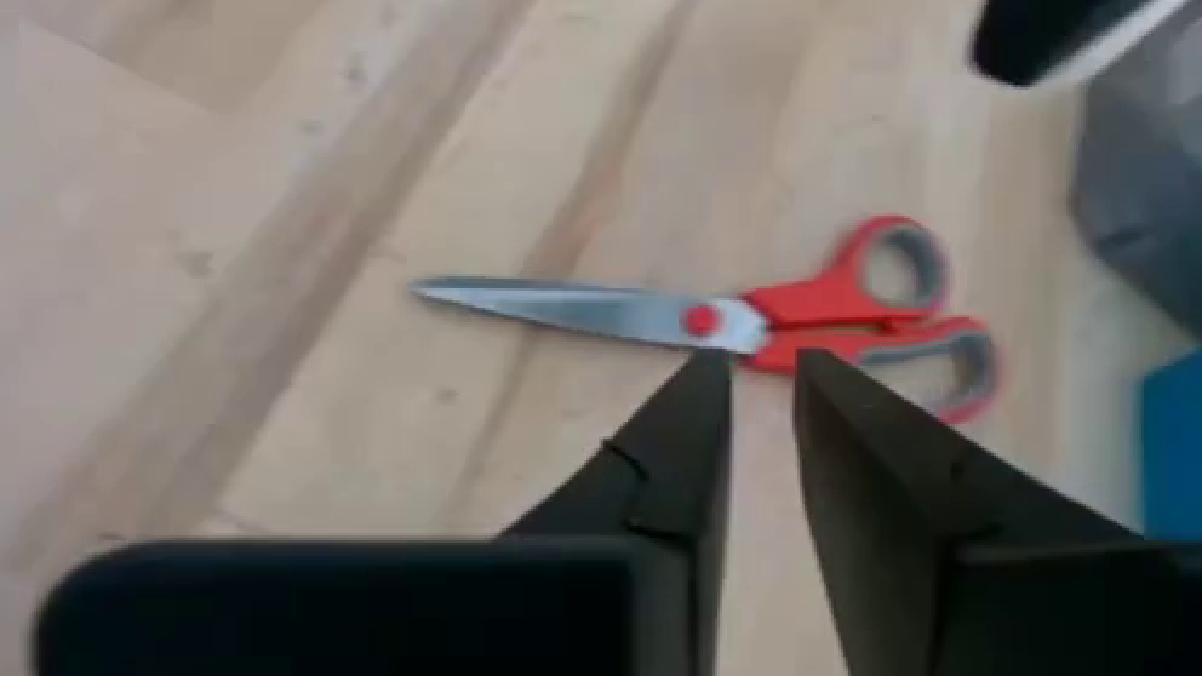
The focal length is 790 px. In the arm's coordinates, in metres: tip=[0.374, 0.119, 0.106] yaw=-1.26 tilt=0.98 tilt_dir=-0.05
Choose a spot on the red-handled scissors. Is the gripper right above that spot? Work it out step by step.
Red-handled scissors: pixel (815, 313)
Spot straight below the gripper: (527, 514)
Gap right in the image ~ 0.083 m
Gap up in the image ~ 0.067 m
Image right, in the arm's axes = (cos(yaw), sin(yaw)) = (cos(-1.26), sin(-1.26)) = (0.306, -0.952)
Image up, in the arm's axes = (-sin(yaw), cos(yaw)) = (0.952, 0.306)
Move = gap right * image right + gap up * image up = 0.083 * (0.306, -0.952) + 0.067 * (0.952, 0.306) = (0.089, -0.059) m
Target = tip + move = (0.374, 0.119) + (0.089, -0.059) = (0.463, 0.060) m
Distance to move = sqrt(0.089**2 + (-0.059)**2) = 0.107 m
Lined up (within 0.02 m)? 0.107 >= 0.02, so no
